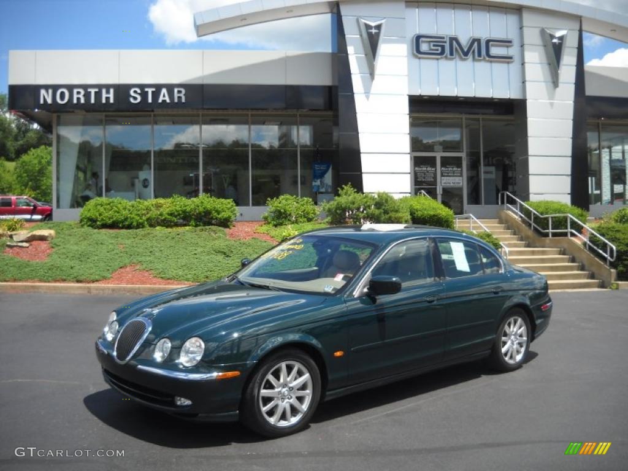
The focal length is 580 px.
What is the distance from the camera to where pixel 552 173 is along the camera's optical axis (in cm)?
1927

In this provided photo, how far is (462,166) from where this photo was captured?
22.1m

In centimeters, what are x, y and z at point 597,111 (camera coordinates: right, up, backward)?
(1016, 443, -2075)

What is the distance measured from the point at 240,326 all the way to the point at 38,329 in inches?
203

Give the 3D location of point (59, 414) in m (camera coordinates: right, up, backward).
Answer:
(-2.08, -1.47, -4.75)

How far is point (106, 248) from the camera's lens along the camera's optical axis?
45.2 ft

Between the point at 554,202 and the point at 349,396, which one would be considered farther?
the point at 554,202

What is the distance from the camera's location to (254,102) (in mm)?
19203

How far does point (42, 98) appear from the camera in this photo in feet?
60.6

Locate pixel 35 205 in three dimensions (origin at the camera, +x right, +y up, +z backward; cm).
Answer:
(-1492, 159, -3100)

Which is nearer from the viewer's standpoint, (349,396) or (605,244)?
(349,396)

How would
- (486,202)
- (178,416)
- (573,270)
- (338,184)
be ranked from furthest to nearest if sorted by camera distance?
(486,202), (338,184), (573,270), (178,416)

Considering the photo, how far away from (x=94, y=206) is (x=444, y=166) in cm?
1259

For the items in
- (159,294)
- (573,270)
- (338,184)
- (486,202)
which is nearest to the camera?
(159,294)

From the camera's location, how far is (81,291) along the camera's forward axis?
11352 millimetres

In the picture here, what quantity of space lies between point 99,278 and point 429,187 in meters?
13.4

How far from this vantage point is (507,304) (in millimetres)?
6125

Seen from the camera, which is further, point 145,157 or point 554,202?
point 145,157

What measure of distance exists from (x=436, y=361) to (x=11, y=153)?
77317 mm

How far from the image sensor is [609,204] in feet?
75.8

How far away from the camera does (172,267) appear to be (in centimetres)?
1245

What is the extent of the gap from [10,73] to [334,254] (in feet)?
56.3

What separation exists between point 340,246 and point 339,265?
274mm
